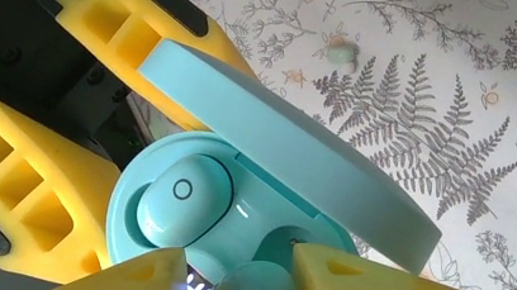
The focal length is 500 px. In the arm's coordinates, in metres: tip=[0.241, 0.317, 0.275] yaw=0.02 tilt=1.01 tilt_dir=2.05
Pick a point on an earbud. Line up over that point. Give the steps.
Earbud: at (188, 198)
Going straight down, the gripper lands at: (252, 269)
Gap right in the picture ≈ -0.008 m
Gap up in the picture ≈ 0.013 m
Picture right, in the arm's axes = (cos(yaw), sin(yaw)) = (cos(0.02), sin(0.02)) = (1.000, 0.020)
Picture up, in the arm's axes = (-sin(yaw), cos(yaw)) = (-0.020, 1.000)
Move = gap right × picture right + gap up × picture up = -0.008 × (1.000, 0.020) + 0.013 × (-0.020, 1.000) = (-0.008, 0.013) m
New position = tip + move = (0.241, 0.317) + (-0.008, 0.013) = (0.233, 0.330) m
Length of the move = √((-0.008)² + 0.013²) = 0.015 m
Lined up before the move (within 0.02 m)? 0.015 < 0.02, so yes
